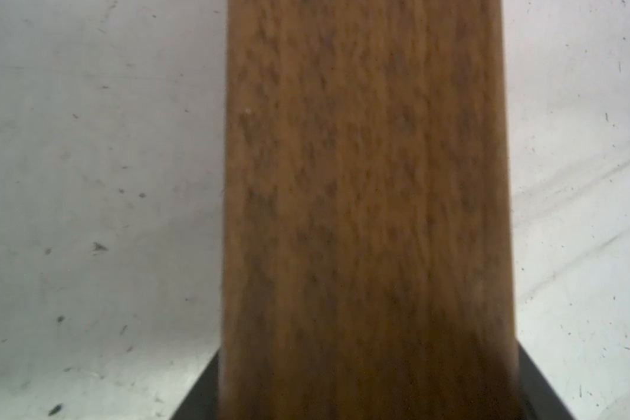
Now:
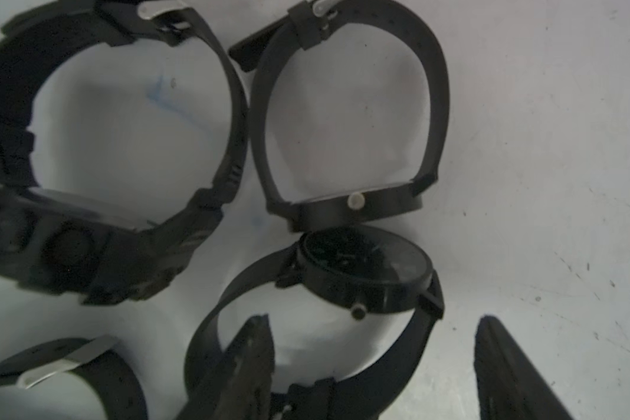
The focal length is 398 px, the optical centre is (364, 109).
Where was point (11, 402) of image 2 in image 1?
out of view
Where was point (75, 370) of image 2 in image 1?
out of view
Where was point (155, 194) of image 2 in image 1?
out of view
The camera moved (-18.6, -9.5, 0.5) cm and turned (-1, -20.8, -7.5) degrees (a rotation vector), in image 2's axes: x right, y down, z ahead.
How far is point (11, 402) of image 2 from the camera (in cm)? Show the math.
Match in image 1: out of view, so can't triangulate
Depth by eye: about 12.7 cm
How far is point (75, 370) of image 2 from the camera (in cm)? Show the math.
Match in image 1: out of view, so can't triangulate
Depth by eye: about 11.3 cm
